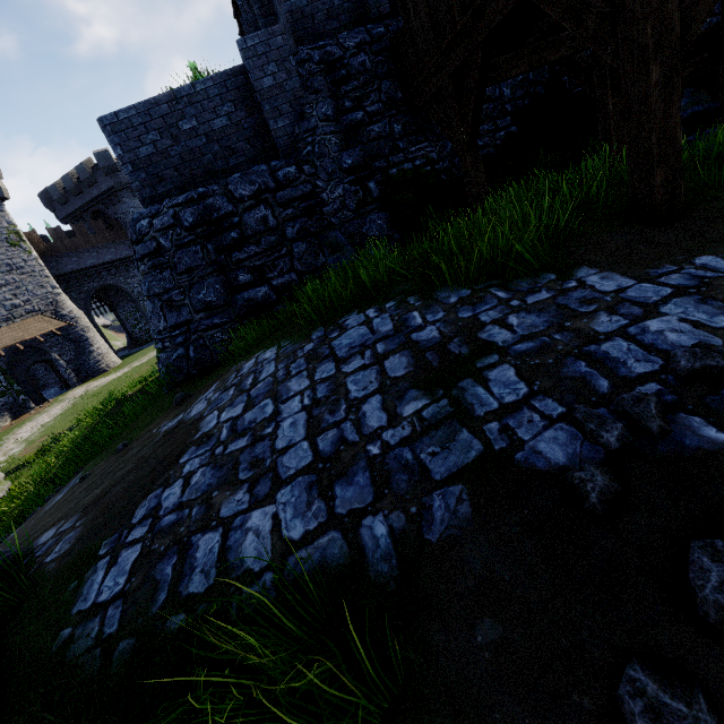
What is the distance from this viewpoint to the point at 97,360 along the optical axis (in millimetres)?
29375

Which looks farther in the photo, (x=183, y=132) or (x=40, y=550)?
(x=183, y=132)

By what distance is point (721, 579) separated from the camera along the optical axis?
1.20 m

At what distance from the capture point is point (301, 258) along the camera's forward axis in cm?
823

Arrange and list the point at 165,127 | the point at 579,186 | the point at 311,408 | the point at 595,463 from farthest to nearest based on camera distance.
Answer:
the point at 165,127 > the point at 579,186 > the point at 311,408 > the point at 595,463

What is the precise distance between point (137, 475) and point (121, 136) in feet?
25.9

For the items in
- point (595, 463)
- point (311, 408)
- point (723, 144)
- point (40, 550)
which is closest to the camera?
point (595, 463)

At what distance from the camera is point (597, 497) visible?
1.57 m

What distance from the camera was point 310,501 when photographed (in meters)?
2.21

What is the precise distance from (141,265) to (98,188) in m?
36.7

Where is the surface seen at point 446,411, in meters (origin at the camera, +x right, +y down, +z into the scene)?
(0.55, 0.32, 2.37)

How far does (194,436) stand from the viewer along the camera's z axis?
3557 millimetres

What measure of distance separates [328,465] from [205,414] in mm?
2162

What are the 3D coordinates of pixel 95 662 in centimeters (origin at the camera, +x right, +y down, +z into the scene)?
(-141, 158, 191)

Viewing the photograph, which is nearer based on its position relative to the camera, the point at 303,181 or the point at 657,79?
the point at 657,79

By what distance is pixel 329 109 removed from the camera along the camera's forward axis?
26.2ft

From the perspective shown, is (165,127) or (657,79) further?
(165,127)

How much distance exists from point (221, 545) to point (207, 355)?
6297 mm

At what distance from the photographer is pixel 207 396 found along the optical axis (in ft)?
15.2

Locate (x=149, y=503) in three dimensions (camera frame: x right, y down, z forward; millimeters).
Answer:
(-1665, 1115, 2842)

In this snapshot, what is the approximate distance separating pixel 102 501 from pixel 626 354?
14.6ft

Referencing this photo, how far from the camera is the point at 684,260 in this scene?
111 inches

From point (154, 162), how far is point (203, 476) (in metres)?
8.16
